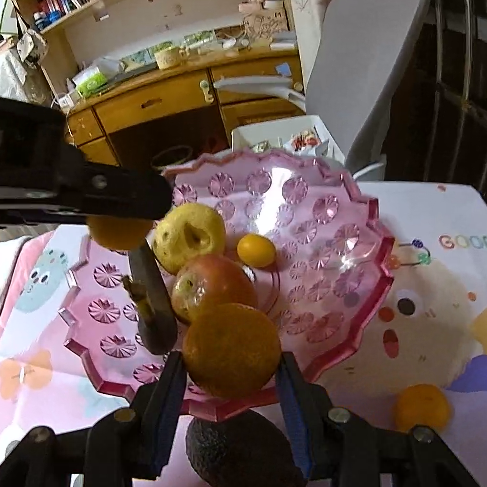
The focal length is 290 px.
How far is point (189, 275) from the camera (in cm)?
22.1
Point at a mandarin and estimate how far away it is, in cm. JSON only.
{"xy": [422, 407], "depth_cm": 14.6}
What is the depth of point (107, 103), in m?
0.922
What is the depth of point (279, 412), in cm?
20.0
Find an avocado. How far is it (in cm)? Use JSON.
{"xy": [244, 456], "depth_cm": 14.2}
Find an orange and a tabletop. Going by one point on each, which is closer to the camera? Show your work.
Orange: at (232, 349), depth ~ 10.7 cm
Tabletop: at (469, 289), depth ~ 21.3 cm
Depths: 10.7 < 21.3
Answer: orange
